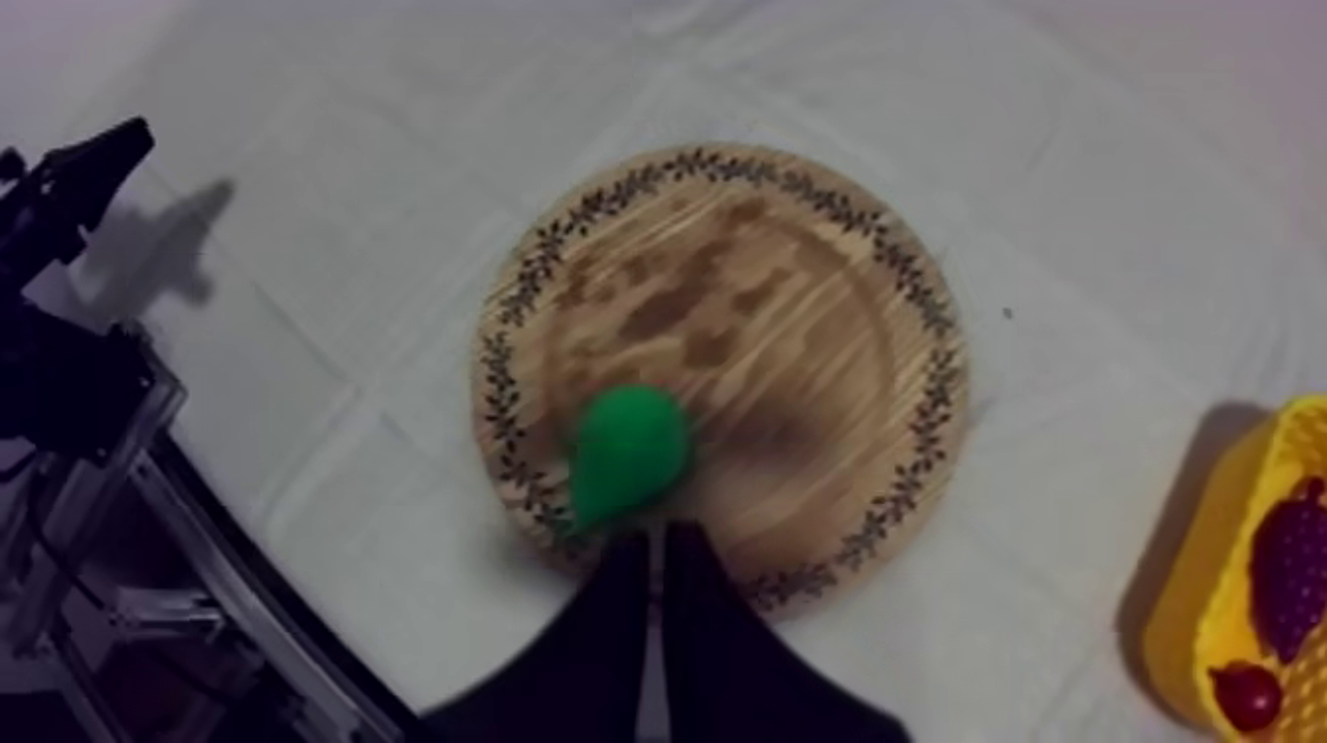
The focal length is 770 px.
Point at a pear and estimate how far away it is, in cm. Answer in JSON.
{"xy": [630, 451], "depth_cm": 40.9}
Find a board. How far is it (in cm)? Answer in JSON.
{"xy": [790, 317], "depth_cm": 47.3}
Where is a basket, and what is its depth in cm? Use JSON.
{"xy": [1185, 595], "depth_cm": 36.6}
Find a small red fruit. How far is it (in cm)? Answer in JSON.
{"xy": [1245, 694], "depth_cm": 37.6}
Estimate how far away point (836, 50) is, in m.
0.53
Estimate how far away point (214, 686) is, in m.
0.43
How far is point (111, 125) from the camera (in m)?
0.56
